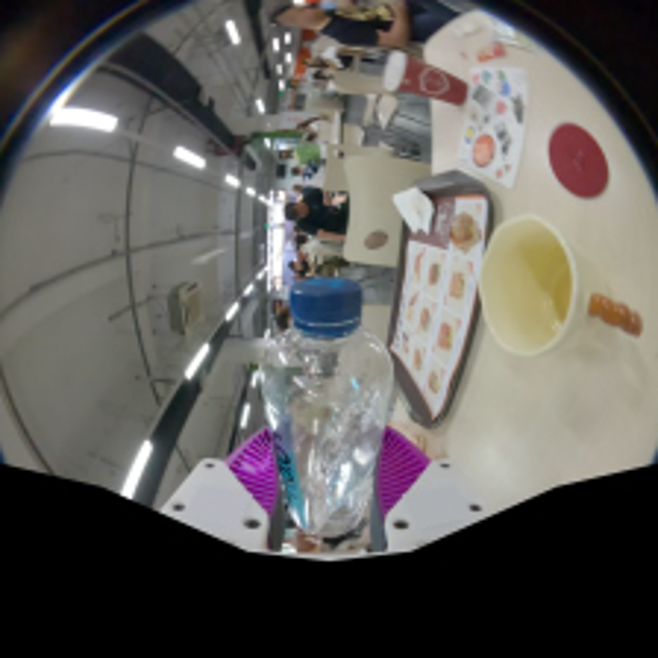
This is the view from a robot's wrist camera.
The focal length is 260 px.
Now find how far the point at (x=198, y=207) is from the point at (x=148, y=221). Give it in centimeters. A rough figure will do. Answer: about 170 cm
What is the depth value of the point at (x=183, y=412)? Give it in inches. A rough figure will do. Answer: about 153 in
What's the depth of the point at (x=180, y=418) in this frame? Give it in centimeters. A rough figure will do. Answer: about 377 cm
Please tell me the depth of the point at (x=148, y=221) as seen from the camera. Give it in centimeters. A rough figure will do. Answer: about 309 cm
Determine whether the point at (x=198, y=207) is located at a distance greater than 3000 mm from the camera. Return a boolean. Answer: true
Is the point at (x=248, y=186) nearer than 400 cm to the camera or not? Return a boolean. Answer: false
